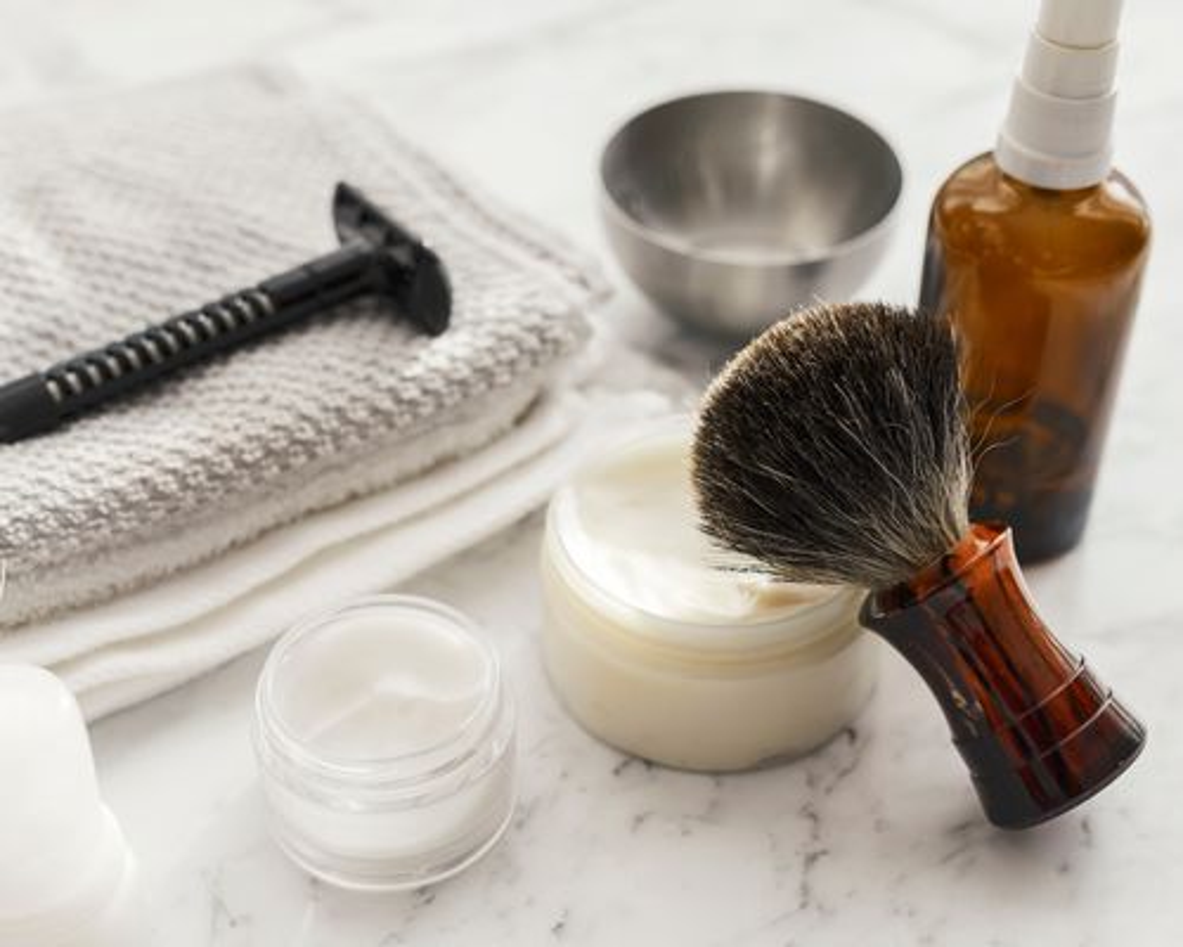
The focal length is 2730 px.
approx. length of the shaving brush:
10.8 cm
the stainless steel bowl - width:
7.4 cm
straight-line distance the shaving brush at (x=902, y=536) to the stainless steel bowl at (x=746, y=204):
20.1 cm
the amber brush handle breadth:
2.6 cm
